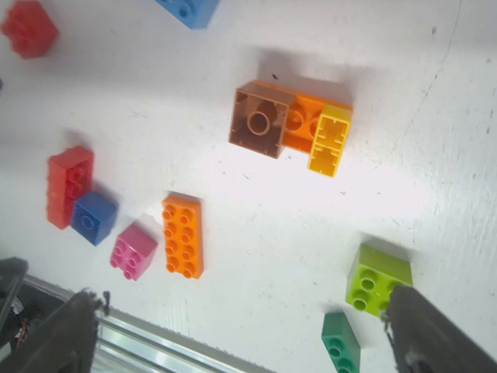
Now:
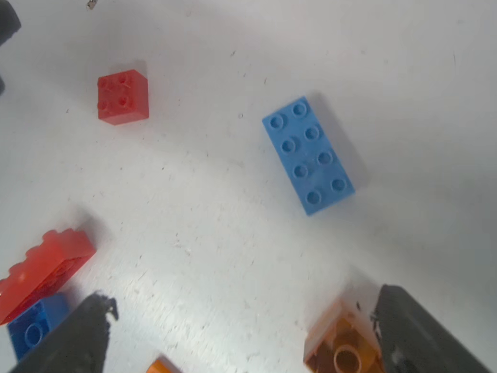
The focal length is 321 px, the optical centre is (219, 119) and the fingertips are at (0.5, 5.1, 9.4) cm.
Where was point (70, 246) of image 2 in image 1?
[69, 159]
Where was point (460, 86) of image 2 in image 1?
out of view
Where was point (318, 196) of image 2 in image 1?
[185, 7]
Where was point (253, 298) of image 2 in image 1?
[202, 119]
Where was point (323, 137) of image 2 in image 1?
out of view
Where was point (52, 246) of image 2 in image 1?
[56, 166]
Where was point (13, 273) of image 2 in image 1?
[48, 195]
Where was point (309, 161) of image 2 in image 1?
out of view
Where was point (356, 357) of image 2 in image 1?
[264, 117]
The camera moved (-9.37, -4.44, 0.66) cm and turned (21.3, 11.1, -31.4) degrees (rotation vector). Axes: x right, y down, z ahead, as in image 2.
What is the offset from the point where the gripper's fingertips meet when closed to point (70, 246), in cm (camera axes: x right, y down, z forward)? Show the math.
Same point in image 1: (69, 159)
Lens distortion: small
With the camera's turn undone = (69, 159) rotated by (-21.3, -11.1, 31.4) degrees = (-63, 172)
Disparity in x = -63 - 70 = -133 px
Pixels from centre = -63 - 219 = -282 px
Depth = (focal length × move right - pixels from centre × move ahead) / disparity = (321 × (-9.37) - (-282) × 0.66) / (-133) = (-3007.77 - (-186.12)) / (-133) = -2821.65 / (-133) = 21.2 cm
Right of the camera ≈ -10.0 cm
Down from the camera ≈ 7.8 cm
From the fingertips = (right, down, depth) - fingertips = (-10.0, 7.8, 21.2) - (0.5, 5.1, 9.4) = (-10.5, 2.7, 11.8) cm
Between the fingers? no
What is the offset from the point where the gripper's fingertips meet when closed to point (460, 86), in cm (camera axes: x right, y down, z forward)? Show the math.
Same point in image 1: out of view, so can't triangulate
Depth by eye ≈ 19.8 cm
Right of the camera ≈ 14.8 cm
Down from the camera ≈ -1.9 cm
From the fingertips = (right, down, depth) - fingertips = (14.8, -1.9, 19.8) - (0.5, 5.1, 9.4) = (14.3, -7.0, 10.4) cm
Between the fingers? no
